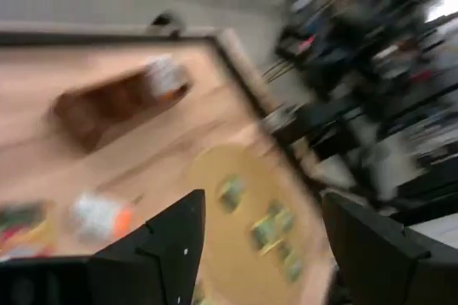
Operator: Robot, how far forward along the approach axis is the wooden tray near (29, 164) from your fingertips?
(1) 70 cm
(2) 25 cm
(3) 42 cm
(4) 15 cm
Robot: (2)
Operator: what's the side-to-side gap from the fingers to the wooden tray
(1) left 30 cm
(2) right 30 cm
Robot: (1)
